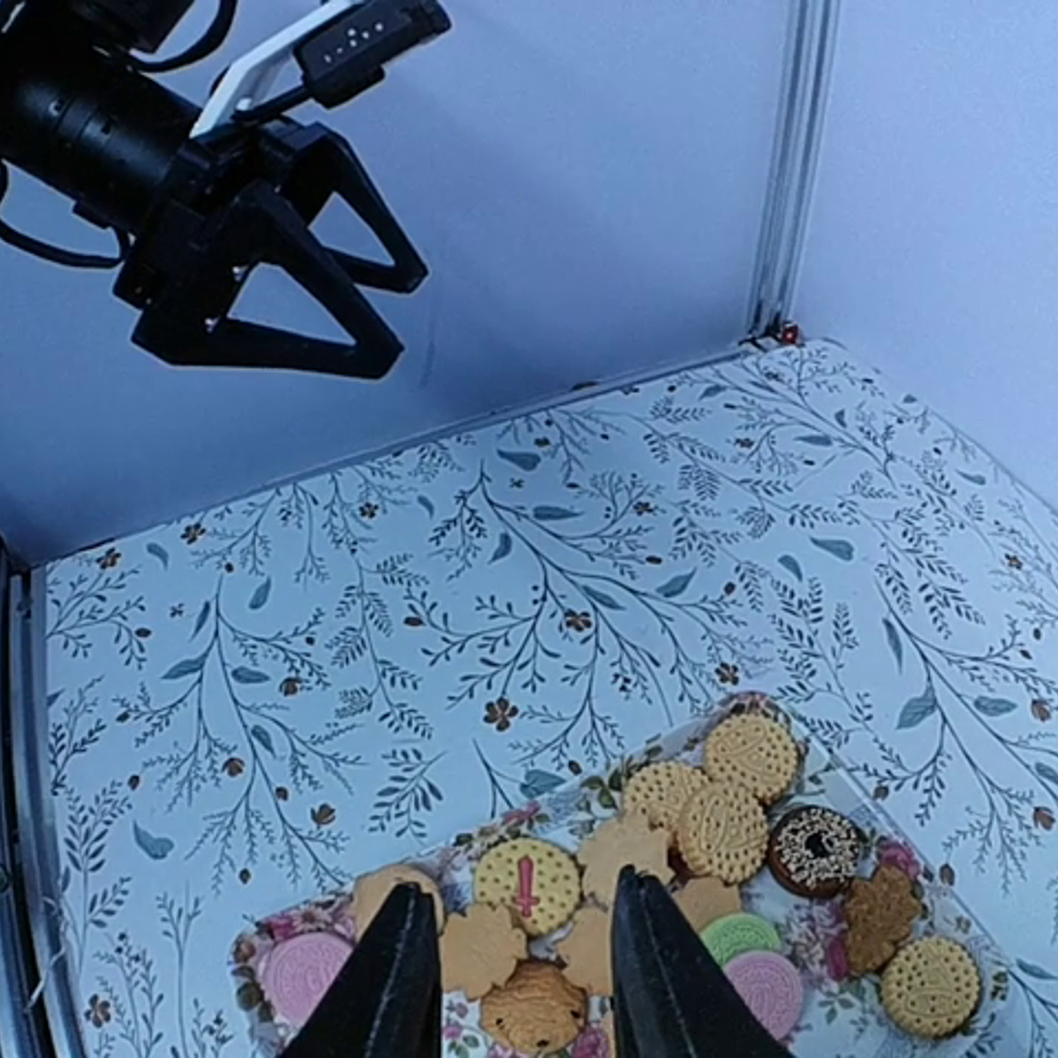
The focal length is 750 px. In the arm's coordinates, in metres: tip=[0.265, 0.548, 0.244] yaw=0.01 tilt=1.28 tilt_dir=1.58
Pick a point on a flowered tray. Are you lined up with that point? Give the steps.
Flowered tray: pixel (843, 1023)
Spot straight below the gripper: below the picture
Gap right in the picture ≈ 0.135 m
Gap up in the picture ≈ 0.010 m
Picture right, in the arm's axes = (cos(yaw), sin(yaw)) = (cos(0.01), sin(0.01)) = (1.000, 0.010)
Picture up, in the arm's axes = (-sin(yaw), cos(yaw)) = (-0.010, 1.000)
Move = gap right × picture right + gap up × picture up = 0.135 × (1.000, 0.010) + 0.010 × (-0.010, 1.000) = (0.135, 0.011) m
Target = tip + move = (0.265, 0.548) + (0.135, 0.011) = (0.400, 0.559) m
Distance to move = √(0.135² + 0.011²) = 0.135 m
Lined up (within 0.02 m)? 0.135 ≥ 0.02, so no
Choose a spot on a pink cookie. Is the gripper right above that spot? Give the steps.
Pink cookie: pixel (763, 979)
Spot straight below the gripper: below the picture
Gap right in the picture ≈ 0.095 m
Gap up in the picture ≈ 0.032 m
Picture right, in the arm's axes = (cos(yaw), sin(yaw)) = (cos(0.01), sin(0.01)) = (1.000, 0.010)
Picture up, in the arm's axes = (-sin(yaw), cos(yaw)) = (-0.010, 1.000)
Move = gap right × picture right + gap up × picture up = 0.095 × (1.000, 0.010) + 0.032 × (-0.010, 1.000) = (0.095, 0.033) m
Target = tip + move = (0.265, 0.548) + (0.095, 0.033) = (0.360, 0.581) m
Distance to move = √(0.095² + 0.033²) = 0.101 m
Lined up (within 0.02 m)? 0.101 ≥ 0.02, so no
